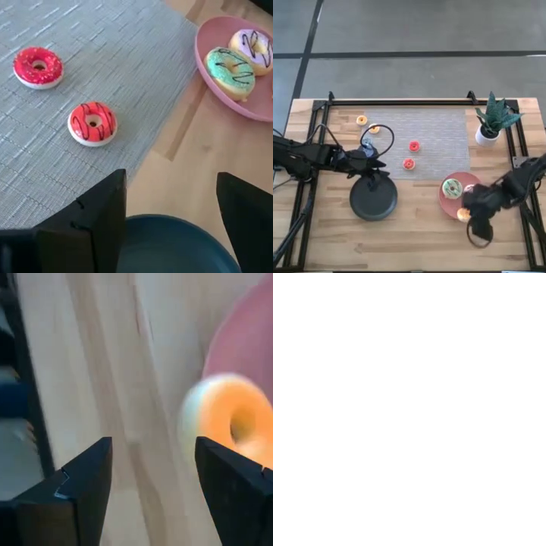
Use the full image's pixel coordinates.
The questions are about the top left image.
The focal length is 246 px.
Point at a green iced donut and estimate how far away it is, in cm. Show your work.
Pixel: (228, 72)
Edge pixels: (211, 50), (251, 90)
Apparent size = √((251 - 211)² + (90 - 50)²) = 57 px
Actual size ≈ 8.2 cm
Depth = focal length · actual size / apparent size = 246 · 8.2 / 57 = 35.4 cm
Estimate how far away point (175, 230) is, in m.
0.250
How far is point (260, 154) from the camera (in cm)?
36.0
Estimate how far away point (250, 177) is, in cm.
33.4
